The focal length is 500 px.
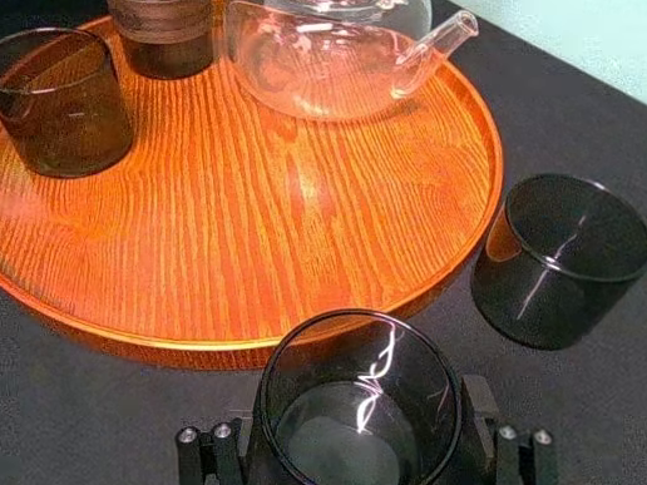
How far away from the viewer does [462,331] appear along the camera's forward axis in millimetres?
242

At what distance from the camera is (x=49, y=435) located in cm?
20.3

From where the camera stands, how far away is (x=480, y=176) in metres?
0.31

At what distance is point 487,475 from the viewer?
0.487ft

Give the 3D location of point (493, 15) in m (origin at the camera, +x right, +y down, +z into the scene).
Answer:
(0.164, -0.219, 0.467)

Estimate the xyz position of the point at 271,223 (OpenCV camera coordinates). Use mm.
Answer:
(-29, -11, 278)

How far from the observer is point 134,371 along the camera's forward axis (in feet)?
0.73

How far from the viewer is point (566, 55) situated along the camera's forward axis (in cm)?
42.6

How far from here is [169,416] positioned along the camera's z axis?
8.23 inches

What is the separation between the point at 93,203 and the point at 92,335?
0.10 meters

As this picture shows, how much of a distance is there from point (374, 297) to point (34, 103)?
19.6 centimetres

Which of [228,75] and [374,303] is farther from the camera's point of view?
[228,75]

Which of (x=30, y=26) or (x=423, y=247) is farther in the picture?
(x=30, y=26)

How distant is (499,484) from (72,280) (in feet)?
0.69

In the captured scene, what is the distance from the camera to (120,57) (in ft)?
1.25

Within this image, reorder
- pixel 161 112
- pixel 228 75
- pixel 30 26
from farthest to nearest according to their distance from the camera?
pixel 30 26, pixel 228 75, pixel 161 112

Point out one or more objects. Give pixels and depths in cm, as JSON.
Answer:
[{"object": "round wooden tray", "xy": [230, 237], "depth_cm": 27.0}]

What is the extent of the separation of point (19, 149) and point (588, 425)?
0.33 metres
